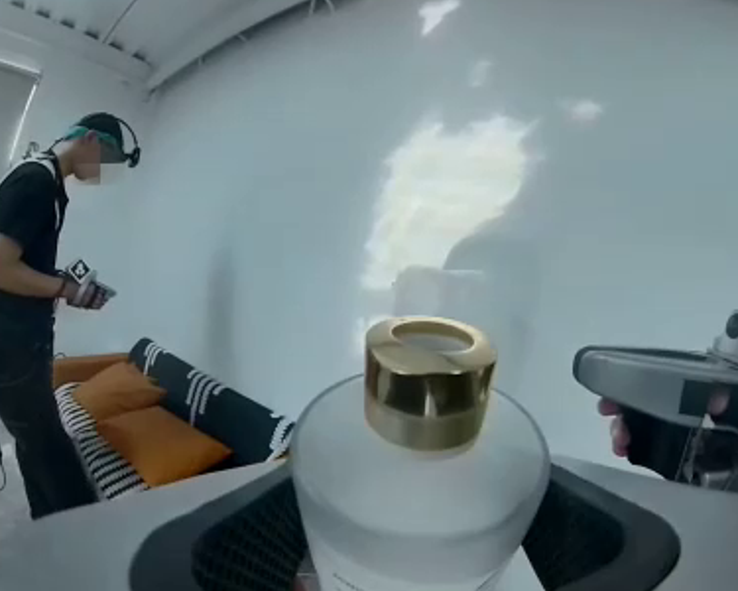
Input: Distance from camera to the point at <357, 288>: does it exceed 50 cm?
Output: Yes
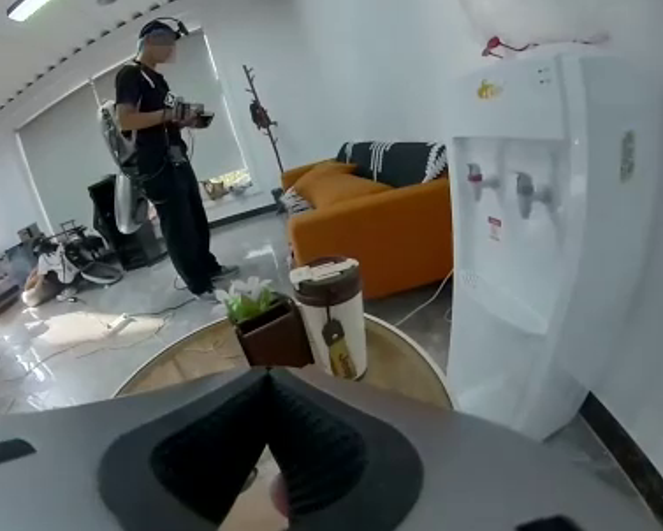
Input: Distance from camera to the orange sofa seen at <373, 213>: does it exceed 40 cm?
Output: Yes
